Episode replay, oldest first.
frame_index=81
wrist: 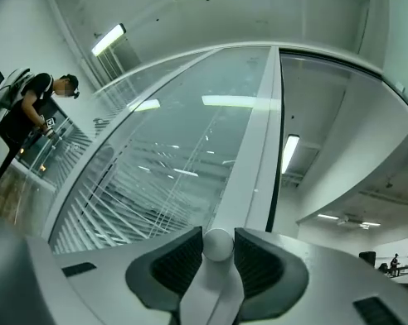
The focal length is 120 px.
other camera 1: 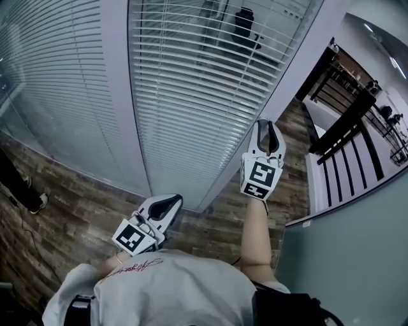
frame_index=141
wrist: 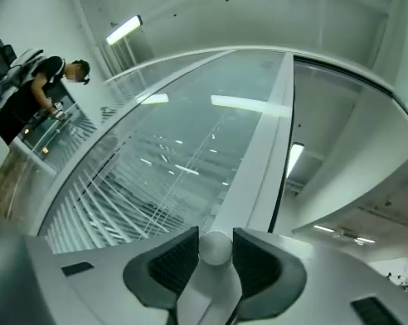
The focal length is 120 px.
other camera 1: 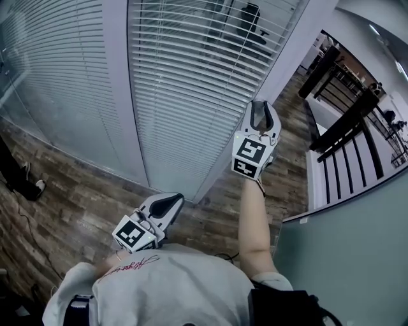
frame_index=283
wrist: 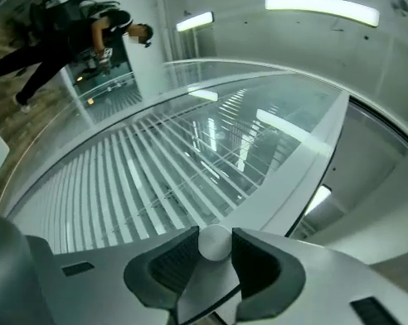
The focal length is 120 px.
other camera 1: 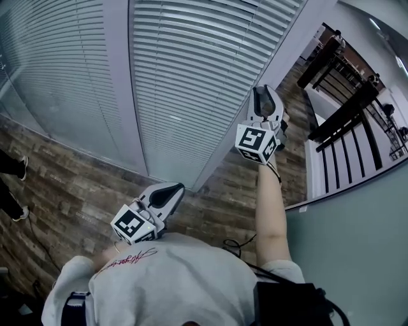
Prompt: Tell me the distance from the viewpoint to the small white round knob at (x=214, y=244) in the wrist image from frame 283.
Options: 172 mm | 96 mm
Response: 96 mm

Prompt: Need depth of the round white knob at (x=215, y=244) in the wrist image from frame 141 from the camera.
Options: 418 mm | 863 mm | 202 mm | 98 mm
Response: 98 mm

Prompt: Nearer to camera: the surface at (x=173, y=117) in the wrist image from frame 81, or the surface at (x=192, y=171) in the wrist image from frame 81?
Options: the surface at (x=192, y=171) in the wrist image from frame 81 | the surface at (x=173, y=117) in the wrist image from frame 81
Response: the surface at (x=192, y=171) in the wrist image from frame 81

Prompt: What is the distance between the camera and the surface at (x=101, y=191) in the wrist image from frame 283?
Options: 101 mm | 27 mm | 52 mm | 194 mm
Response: 194 mm

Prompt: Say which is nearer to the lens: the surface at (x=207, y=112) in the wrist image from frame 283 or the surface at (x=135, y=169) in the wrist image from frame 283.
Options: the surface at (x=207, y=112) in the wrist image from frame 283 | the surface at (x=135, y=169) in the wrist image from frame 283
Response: the surface at (x=135, y=169) in the wrist image from frame 283

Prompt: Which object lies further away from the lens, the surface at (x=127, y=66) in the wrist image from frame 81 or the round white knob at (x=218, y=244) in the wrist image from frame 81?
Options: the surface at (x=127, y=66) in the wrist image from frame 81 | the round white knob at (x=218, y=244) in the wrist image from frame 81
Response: the surface at (x=127, y=66) in the wrist image from frame 81

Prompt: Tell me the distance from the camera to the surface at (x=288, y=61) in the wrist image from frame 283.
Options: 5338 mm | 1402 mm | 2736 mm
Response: 1402 mm

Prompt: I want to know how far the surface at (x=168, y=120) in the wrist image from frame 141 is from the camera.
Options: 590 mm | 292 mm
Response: 292 mm

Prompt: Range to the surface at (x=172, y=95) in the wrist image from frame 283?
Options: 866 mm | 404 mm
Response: 404 mm

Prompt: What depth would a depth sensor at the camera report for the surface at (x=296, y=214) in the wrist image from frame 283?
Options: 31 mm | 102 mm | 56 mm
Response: 102 mm

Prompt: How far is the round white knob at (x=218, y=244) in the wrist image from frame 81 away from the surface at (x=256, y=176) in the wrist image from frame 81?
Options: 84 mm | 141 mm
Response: 84 mm

